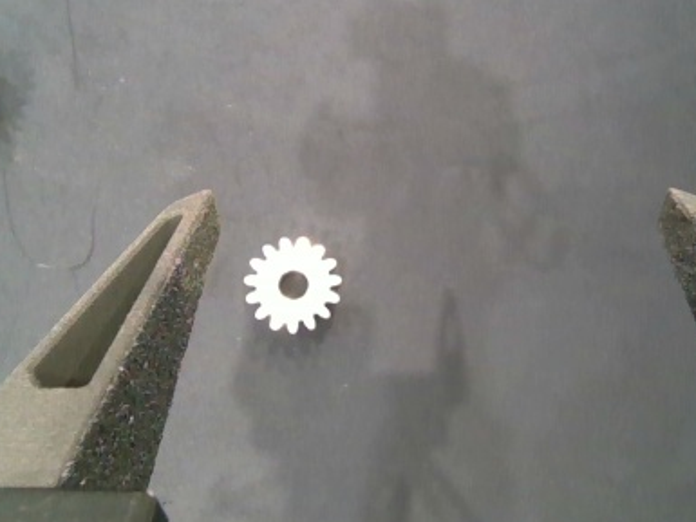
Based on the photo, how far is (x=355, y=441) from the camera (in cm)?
34.1

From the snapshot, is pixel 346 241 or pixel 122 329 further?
pixel 346 241

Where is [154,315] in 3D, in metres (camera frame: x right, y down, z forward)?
(-0.030, 0.008, 0.095)

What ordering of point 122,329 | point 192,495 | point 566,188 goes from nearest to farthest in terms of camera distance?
point 122,329, point 192,495, point 566,188

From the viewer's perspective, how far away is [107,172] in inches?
13.35

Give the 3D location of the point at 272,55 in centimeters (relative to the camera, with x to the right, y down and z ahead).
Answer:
(-4.5, -12.3, 34.8)

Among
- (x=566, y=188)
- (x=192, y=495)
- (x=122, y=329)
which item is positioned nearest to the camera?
(x=122, y=329)

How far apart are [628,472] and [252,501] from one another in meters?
0.22

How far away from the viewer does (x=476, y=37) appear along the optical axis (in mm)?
357

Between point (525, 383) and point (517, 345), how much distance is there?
2.3 cm

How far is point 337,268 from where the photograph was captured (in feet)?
1.13

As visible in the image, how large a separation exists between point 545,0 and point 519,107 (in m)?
0.07

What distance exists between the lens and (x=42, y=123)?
13.33 inches

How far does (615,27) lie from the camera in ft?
1.19

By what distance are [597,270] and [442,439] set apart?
0.460 ft

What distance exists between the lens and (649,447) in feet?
1.15

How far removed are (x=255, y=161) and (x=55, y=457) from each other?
286 millimetres

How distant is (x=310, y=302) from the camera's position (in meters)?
0.31

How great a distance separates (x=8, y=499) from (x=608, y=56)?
0.39 metres

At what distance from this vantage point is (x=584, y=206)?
35.6cm

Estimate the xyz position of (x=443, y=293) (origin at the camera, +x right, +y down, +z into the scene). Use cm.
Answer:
(5.7, 1.9, 34.8)

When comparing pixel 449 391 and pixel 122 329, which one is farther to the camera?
pixel 449 391

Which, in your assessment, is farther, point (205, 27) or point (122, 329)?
point (205, 27)
